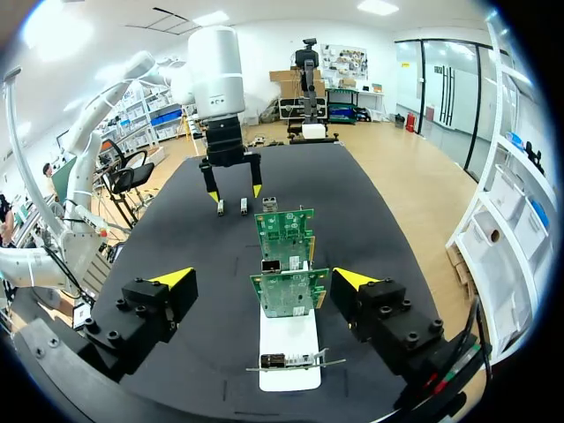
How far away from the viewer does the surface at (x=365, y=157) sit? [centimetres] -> 220.7
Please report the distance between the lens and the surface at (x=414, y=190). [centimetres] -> 164.4
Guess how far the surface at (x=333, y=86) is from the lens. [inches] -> 128.5
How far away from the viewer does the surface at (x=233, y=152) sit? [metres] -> 0.319
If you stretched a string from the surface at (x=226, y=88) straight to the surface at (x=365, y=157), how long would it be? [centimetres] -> 233.6
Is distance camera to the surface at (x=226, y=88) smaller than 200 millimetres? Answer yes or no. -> no
